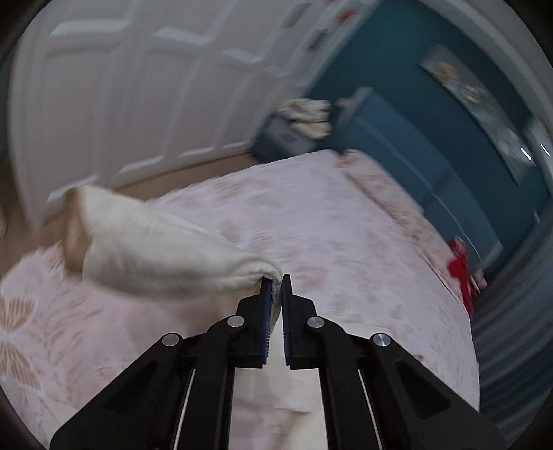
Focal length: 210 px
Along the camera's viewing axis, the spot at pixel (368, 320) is 44.9 centimeters out.
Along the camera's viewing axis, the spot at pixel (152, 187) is 98.9 centimeters out.
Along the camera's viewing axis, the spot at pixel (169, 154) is 101.4 centimeters out.
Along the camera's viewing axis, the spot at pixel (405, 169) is 141.4 centimeters out.
